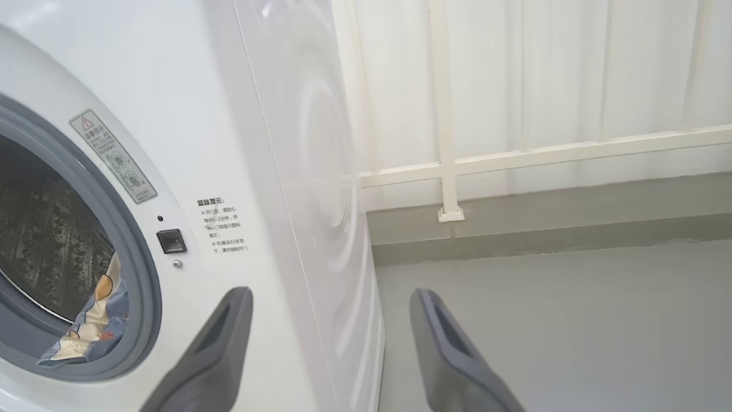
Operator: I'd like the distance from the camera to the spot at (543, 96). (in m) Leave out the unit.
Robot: 1.201
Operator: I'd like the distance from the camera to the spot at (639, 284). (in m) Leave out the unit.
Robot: 0.931
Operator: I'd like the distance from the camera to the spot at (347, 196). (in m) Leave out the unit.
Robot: 0.620
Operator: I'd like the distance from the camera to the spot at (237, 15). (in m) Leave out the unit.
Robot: 0.294
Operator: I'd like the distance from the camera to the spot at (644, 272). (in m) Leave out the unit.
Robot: 0.977
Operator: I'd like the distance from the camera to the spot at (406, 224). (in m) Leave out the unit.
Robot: 1.310
